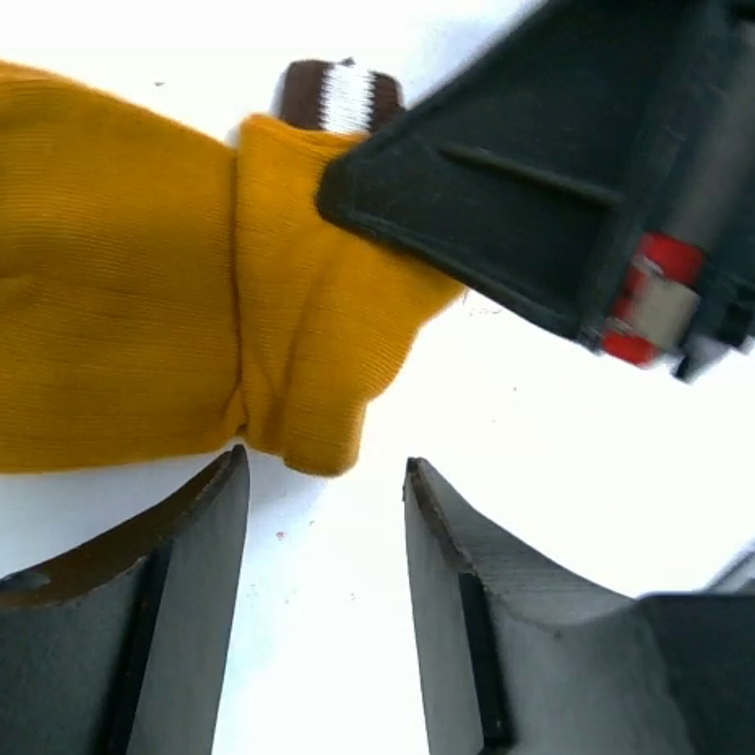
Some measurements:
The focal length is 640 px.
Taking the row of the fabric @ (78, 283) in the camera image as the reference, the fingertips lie below it.
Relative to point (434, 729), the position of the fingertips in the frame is higher.
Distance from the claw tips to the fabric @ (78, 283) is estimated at 7 centimeters.
